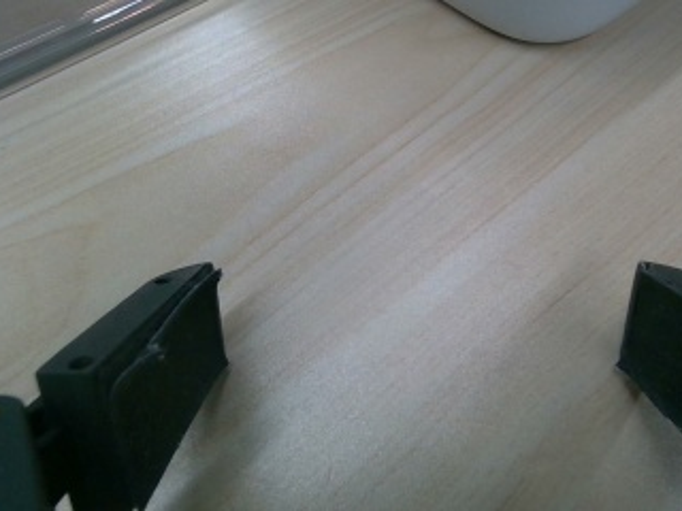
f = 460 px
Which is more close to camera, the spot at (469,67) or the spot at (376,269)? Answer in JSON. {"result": "spot at (376,269)"}
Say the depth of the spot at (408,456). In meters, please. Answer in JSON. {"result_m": 0.090}
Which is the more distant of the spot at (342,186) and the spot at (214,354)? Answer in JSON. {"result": "spot at (342,186)"}
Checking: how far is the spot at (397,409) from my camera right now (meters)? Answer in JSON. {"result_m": 0.095}
